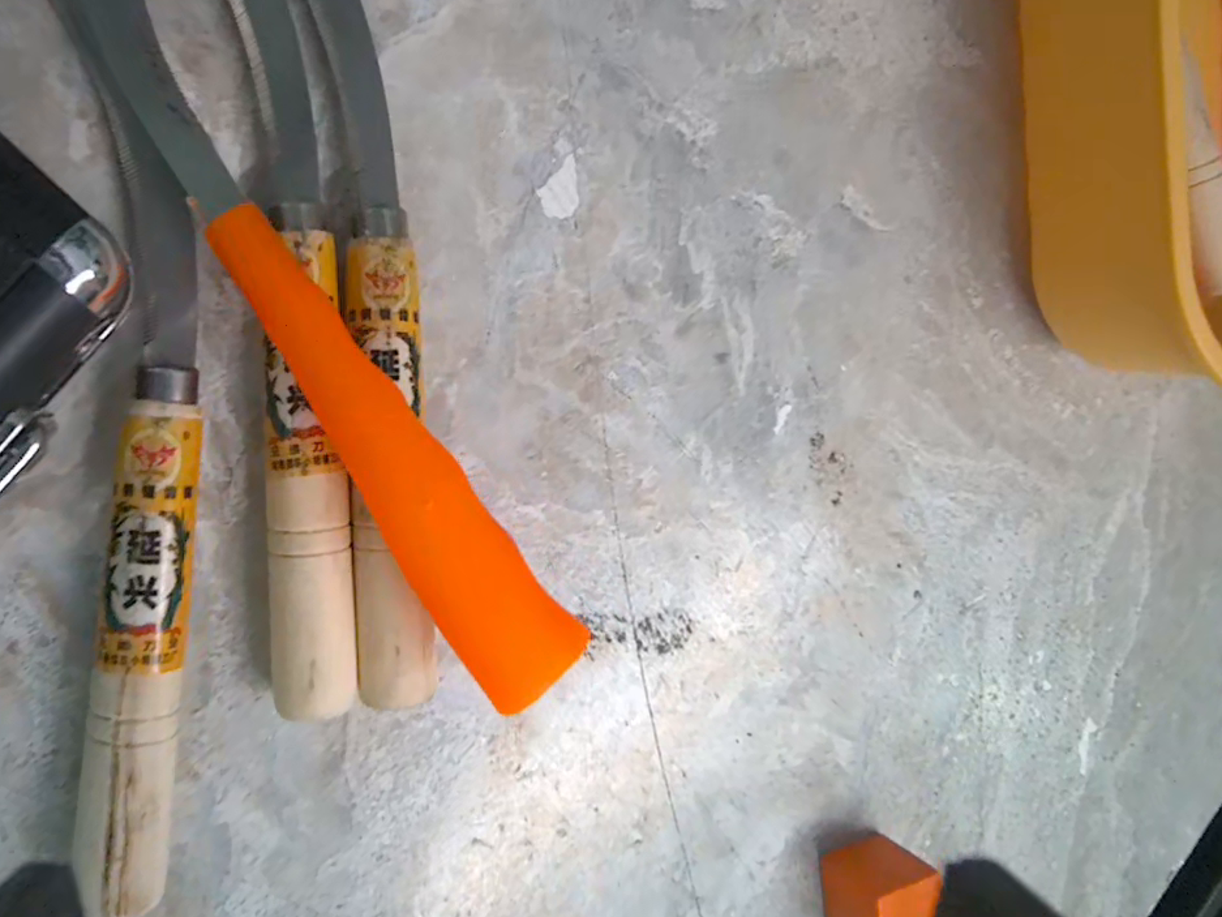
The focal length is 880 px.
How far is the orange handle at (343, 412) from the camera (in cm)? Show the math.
True span ≈ 14.3 cm
Opposite edges: (206, 234), (552, 683)
Span in the image = √((552 - 206)² + (683 - 234)²) = 567 px
Distance = focal length × true span / span in the image = 880 × 14.3 / 567 = 22.2 cm
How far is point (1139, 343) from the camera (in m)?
0.320
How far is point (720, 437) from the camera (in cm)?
31.2
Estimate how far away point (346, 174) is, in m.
0.265
